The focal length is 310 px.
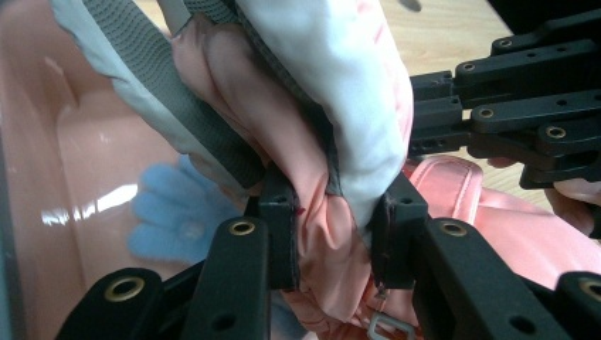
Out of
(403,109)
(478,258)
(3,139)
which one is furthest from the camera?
(3,139)

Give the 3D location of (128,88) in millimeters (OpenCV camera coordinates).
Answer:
(-47, -22, 84)

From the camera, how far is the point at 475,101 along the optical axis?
0.136m

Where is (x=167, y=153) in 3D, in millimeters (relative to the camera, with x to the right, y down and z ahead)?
(-93, -12, 215)

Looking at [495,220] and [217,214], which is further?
[217,214]

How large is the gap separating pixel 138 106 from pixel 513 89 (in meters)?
0.143

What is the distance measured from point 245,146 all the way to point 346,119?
39mm

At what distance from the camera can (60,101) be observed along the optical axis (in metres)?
0.190

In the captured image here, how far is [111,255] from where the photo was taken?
174 mm

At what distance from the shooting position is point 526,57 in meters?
0.124

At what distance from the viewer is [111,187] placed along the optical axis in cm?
19.0

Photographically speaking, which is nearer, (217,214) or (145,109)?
(145,109)

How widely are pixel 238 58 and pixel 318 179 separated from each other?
0.122ft

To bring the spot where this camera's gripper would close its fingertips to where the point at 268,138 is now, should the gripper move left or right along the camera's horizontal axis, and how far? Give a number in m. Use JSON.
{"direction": "left", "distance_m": 0.018}

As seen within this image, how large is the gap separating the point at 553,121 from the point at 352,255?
0.085m

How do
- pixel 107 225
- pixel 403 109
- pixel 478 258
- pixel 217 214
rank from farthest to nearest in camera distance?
pixel 217 214 > pixel 107 225 > pixel 403 109 > pixel 478 258

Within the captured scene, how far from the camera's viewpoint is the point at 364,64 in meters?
0.066

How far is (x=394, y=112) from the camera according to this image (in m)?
0.077

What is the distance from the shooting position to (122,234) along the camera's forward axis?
181 millimetres

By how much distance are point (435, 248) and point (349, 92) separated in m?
0.039

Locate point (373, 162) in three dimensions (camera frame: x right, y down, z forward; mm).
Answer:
(19, -2, 79)

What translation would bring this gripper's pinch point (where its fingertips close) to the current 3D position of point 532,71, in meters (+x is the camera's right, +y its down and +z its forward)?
(0.084, -0.047, 0.009)

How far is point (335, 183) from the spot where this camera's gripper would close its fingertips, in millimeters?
29

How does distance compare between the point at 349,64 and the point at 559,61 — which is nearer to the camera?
the point at 349,64

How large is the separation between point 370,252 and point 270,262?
0.120 ft

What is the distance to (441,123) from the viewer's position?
0.128 metres

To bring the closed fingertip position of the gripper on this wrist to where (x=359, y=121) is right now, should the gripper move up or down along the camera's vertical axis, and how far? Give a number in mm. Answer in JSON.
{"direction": "up", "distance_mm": 19}
